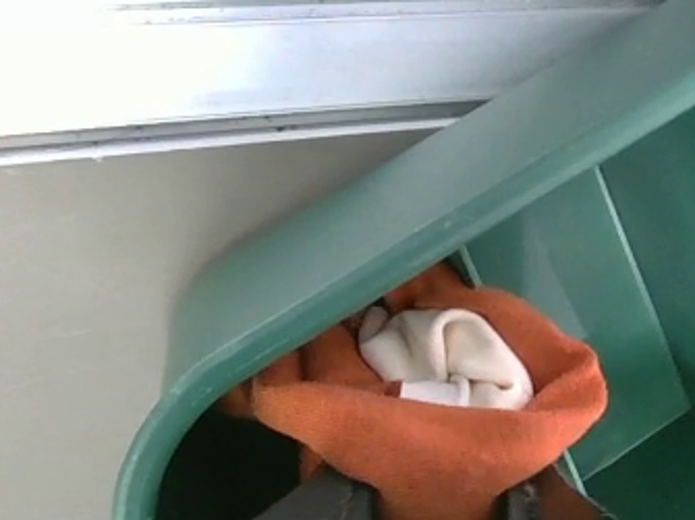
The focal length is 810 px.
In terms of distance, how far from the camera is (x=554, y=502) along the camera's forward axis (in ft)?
0.315

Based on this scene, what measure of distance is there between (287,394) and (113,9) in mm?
99

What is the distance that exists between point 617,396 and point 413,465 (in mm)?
132

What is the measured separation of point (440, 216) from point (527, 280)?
0.335 ft

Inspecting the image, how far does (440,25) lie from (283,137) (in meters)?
0.045

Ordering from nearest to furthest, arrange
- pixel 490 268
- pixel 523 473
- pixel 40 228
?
pixel 523 473 → pixel 40 228 → pixel 490 268

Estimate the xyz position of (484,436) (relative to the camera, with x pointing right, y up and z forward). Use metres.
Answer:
(0.018, -0.023, 0.103)

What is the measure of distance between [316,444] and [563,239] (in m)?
0.115

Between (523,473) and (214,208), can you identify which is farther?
(214,208)

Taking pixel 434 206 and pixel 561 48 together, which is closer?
pixel 434 206

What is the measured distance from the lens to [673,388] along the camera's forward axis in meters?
0.218

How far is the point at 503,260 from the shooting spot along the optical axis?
201mm

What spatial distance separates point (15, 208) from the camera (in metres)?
0.177

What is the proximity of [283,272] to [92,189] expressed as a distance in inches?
2.55

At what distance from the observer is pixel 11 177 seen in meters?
0.176

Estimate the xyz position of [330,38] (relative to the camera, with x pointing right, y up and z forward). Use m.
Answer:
(-0.003, 0.049, 0.185)

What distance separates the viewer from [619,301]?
21.1 centimetres

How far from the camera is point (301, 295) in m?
0.113

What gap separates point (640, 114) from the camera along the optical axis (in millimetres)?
104

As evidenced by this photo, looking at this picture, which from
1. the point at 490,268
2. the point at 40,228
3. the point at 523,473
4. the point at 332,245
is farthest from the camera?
the point at 490,268

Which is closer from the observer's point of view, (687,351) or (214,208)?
(214,208)

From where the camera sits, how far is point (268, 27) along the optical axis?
0.597 feet

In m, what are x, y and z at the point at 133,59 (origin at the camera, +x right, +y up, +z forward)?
(-0.044, 0.041, 0.177)
